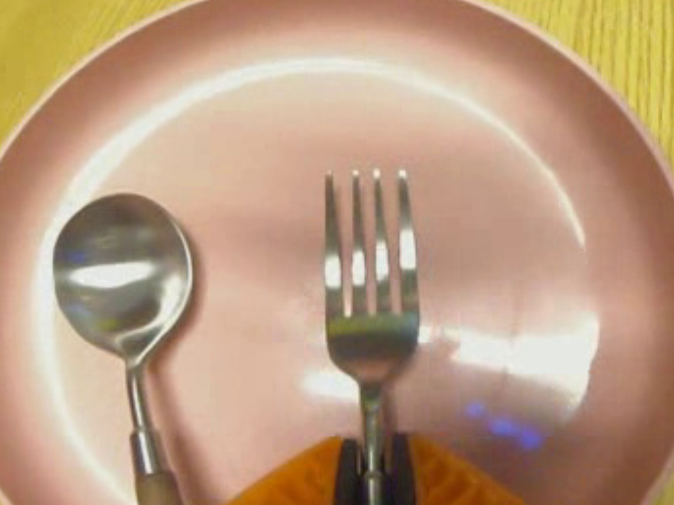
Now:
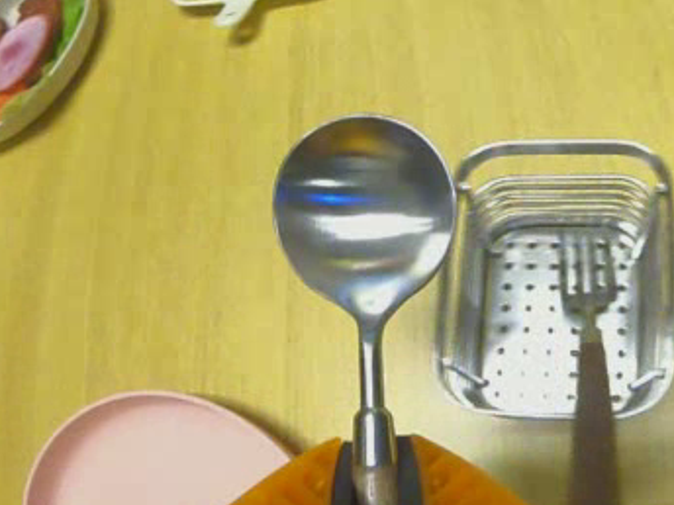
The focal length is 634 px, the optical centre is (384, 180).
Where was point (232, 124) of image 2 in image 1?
out of view
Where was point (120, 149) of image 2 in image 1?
out of view
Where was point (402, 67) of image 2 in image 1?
out of view
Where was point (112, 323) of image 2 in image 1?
out of view
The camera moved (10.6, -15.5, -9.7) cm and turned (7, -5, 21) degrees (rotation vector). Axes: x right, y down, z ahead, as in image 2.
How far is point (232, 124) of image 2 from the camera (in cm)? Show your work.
Same point in image 1: out of view, so can't triangulate
Depth by eye ≈ 38.1 cm
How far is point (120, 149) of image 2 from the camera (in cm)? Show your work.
Same point in image 1: out of view, so can't triangulate
Depth by eye ≈ 40.1 cm
